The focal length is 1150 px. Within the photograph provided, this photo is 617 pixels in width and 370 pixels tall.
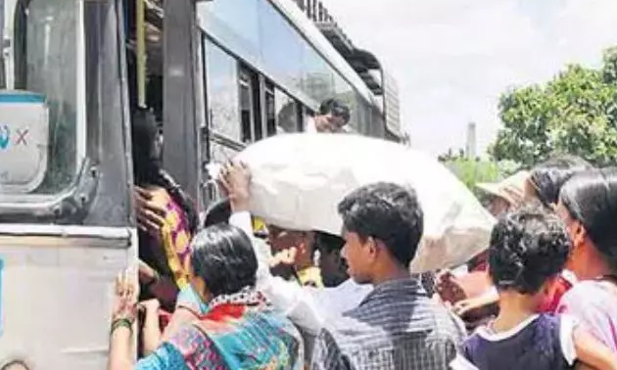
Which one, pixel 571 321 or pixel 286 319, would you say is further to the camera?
pixel 286 319

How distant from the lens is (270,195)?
378 cm

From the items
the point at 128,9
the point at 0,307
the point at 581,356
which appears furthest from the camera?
the point at 128,9

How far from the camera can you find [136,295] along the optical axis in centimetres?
322

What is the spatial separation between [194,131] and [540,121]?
2815 centimetres

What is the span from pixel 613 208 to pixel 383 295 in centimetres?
60

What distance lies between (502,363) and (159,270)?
4.47 ft

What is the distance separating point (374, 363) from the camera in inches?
117

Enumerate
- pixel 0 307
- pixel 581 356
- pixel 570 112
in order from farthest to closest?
pixel 570 112, pixel 0 307, pixel 581 356

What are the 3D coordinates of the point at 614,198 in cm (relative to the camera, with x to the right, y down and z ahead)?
(73, 3, 288)

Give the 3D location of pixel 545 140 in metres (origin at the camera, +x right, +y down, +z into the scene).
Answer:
(6.12, -1.14, 31.22)

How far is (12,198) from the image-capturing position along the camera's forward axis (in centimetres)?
313

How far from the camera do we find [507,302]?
268 centimetres

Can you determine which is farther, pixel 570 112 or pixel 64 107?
pixel 570 112

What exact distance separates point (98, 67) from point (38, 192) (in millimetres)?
400

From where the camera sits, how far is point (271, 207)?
12.4 feet

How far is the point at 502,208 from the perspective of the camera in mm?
4617

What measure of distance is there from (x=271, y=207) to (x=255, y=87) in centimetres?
173

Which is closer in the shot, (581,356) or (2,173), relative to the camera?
(581,356)

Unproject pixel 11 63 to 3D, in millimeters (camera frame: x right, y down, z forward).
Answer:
(-850, -352, 3244)

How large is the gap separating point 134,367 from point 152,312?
317mm

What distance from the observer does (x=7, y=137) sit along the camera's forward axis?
320 centimetres

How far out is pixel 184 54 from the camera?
160 inches
